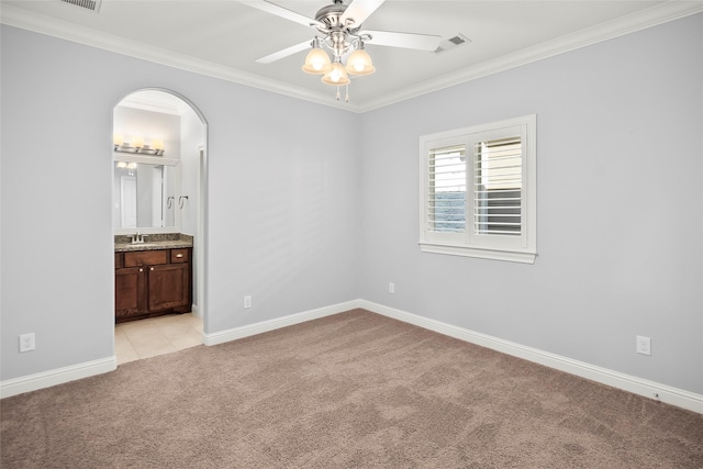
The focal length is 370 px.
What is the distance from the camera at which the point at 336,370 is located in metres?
3.07

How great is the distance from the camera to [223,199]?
3662 millimetres

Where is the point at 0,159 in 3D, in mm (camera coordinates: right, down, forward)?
(-2396, -510, 2561)

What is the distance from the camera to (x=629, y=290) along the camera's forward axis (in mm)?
2711

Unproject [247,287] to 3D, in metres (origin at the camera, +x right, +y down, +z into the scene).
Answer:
(-1.07, 0.54, 3.86)

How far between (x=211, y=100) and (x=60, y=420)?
2.78 m

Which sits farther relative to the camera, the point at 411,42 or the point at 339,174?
the point at 339,174

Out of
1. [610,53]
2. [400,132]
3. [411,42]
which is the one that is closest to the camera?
[411,42]

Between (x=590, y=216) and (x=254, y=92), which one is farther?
(x=254, y=92)

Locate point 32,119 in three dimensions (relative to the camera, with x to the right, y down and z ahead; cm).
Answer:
(-228, -82, 267)

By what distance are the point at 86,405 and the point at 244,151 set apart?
2473mm

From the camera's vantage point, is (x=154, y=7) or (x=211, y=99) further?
(x=211, y=99)

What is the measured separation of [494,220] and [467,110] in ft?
3.68

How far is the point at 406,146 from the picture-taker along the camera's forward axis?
4.28 m

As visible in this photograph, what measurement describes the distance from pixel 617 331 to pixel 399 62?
9.28 ft

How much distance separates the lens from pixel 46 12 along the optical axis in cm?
259

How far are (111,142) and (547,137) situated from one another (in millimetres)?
3560

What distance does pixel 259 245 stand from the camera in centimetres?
394

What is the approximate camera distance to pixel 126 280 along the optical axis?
4.27 meters

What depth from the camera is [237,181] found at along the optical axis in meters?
3.76

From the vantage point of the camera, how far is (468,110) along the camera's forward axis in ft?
12.0

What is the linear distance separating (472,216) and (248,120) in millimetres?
2448

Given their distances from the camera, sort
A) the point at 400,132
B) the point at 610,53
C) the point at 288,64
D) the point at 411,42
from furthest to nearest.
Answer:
the point at 400,132, the point at 288,64, the point at 610,53, the point at 411,42
